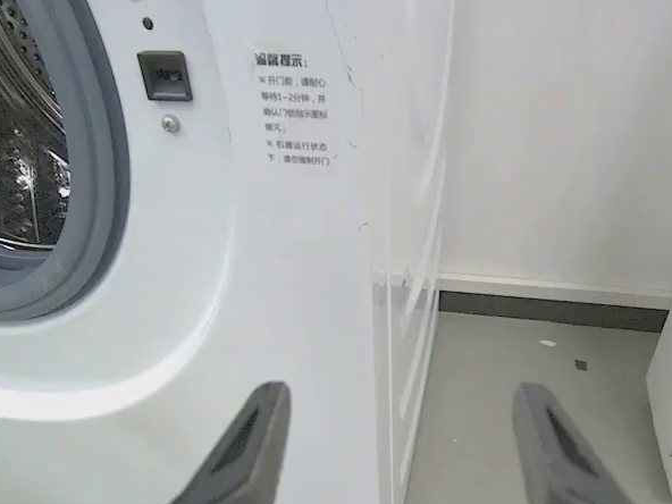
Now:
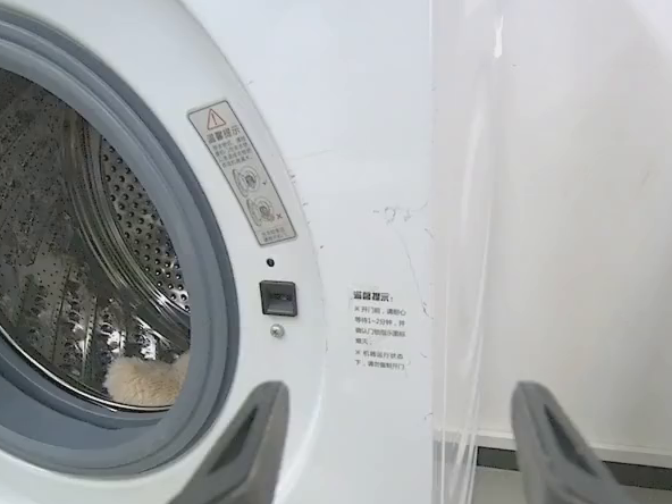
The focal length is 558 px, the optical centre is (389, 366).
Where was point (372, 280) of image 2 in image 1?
[278, 37]
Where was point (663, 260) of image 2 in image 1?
[649, 69]
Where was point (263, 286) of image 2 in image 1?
[144, 60]
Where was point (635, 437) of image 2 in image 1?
[597, 275]
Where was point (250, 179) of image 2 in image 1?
out of view
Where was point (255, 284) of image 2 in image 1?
[133, 57]
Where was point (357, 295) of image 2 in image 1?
[260, 60]
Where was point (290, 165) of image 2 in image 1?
out of view
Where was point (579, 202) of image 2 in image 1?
out of view
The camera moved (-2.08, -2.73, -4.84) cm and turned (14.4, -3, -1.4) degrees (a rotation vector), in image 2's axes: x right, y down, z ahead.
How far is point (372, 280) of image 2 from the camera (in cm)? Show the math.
Match in image 1: (278, 37)
Lens distortion: small
Corrected for the turn = (278, 37) rotated by (-14.4, 3, 1.4) degrees = (324, 205)
Shift in y = 205 - 280 = -75 px
Pixels from centre = 205 - 366 = -161 px
Depth = (focal length * move down - pixels from centre * move ahead) / shift = (558 * (-2.73) - (-161) * (-4.84)) / (-75) = (-1523.34 - 779.24) / (-75) = -2302.58 / (-75) = 30.7 cm
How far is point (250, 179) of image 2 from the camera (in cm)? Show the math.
Match in image 1: out of view, so can't triangulate
Depth by eye ~ 31.1 cm
